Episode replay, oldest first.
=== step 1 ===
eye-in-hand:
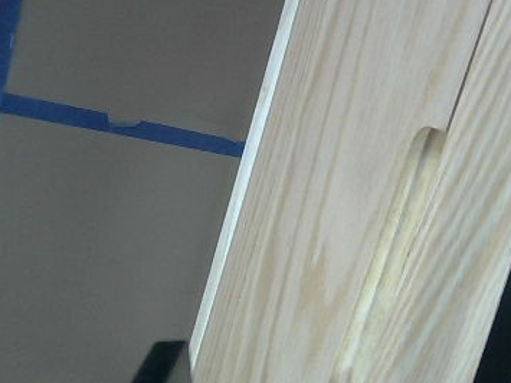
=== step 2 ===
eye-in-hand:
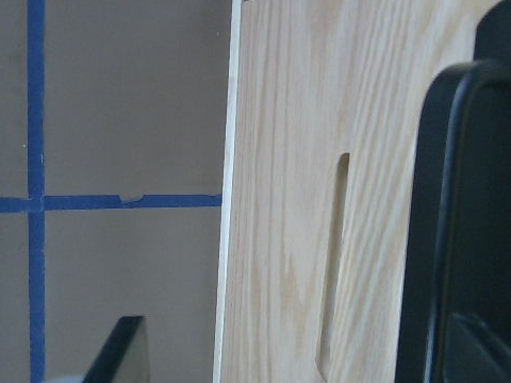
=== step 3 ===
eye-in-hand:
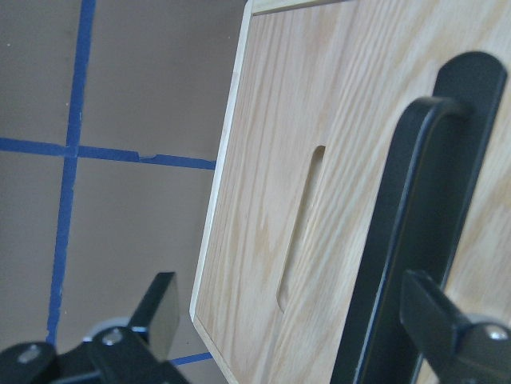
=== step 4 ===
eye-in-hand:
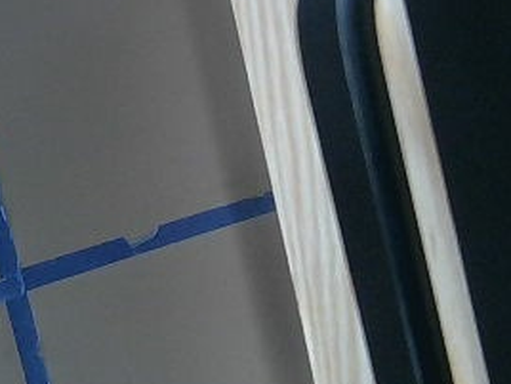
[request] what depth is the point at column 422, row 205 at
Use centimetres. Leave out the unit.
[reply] 19.7
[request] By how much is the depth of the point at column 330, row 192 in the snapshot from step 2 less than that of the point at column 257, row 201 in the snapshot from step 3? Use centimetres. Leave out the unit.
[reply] 5.0
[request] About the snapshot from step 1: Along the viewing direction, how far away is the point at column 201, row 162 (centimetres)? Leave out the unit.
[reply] 38.3
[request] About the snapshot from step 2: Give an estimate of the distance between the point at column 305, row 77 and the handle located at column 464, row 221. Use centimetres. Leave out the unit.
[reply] 15.1
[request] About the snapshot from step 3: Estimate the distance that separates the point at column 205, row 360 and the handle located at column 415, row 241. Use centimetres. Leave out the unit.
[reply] 38.2
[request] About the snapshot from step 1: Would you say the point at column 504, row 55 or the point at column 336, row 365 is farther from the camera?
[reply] point at column 336, row 365
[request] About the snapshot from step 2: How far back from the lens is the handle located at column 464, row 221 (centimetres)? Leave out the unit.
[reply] 13.9
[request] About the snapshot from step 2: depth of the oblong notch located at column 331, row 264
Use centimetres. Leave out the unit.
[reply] 24.8
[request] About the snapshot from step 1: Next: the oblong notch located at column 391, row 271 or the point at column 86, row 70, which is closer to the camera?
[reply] oblong notch located at column 391, row 271
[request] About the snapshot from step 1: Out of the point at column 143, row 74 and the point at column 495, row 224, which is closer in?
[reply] point at column 495, row 224
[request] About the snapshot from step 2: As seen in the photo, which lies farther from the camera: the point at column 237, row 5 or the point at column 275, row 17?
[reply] point at column 237, row 5
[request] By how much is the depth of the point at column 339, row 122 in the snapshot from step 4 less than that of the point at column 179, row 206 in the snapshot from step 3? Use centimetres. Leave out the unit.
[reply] 22.8
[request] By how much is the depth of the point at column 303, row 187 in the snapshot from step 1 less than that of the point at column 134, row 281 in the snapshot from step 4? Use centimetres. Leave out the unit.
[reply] 7.0
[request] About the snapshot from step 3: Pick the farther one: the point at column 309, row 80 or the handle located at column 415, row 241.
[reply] point at column 309, row 80
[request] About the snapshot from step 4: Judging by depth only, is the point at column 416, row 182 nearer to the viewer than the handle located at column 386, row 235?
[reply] no
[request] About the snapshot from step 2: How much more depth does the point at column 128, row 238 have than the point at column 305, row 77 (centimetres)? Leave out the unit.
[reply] 8.7
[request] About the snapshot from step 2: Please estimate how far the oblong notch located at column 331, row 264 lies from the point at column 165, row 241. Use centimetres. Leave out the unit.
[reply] 16.0
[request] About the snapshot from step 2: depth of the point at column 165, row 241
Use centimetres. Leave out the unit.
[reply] 36.9
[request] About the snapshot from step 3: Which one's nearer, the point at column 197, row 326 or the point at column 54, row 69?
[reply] point at column 54, row 69
